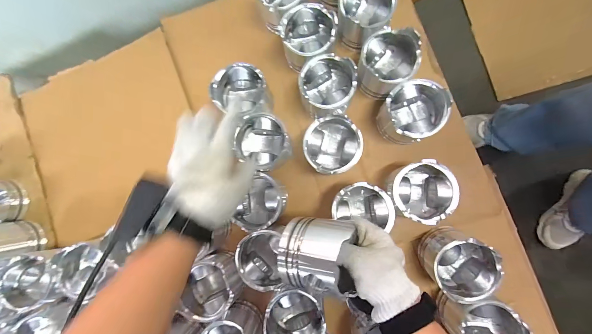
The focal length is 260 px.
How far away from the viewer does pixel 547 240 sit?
80.8cm

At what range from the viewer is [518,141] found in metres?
0.760

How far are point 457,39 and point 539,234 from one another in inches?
28.48

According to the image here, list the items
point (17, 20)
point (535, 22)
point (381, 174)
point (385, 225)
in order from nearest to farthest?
point (385, 225)
point (381, 174)
point (535, 22)
point (17, 20)

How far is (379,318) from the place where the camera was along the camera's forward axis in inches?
11.86

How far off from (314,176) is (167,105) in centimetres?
45.0

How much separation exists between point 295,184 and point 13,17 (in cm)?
197.3

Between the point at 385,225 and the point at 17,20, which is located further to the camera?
the point at 17,20

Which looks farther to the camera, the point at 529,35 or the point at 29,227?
the point at 529,35

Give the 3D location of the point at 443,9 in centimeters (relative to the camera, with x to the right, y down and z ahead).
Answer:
(54.8, -58.2, 95.5)

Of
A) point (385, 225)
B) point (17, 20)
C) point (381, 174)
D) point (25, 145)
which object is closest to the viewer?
point (385, 225)

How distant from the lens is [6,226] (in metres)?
0.486

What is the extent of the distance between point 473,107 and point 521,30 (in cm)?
26.7

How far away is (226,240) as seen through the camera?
18.45 inches

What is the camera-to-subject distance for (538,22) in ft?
2.712

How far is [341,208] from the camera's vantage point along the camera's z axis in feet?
1.340

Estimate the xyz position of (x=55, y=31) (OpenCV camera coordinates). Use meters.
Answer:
(-1.510, -0.851, 1.617)

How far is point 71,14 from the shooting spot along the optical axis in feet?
5.211

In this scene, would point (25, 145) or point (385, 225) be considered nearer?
point (385, 225)

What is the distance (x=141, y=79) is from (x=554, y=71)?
122.3 centimetres

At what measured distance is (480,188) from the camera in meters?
0.457

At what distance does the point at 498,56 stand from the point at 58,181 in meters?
1.323

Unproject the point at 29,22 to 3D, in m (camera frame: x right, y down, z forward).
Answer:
(-1.531, -0.826, 1.479)
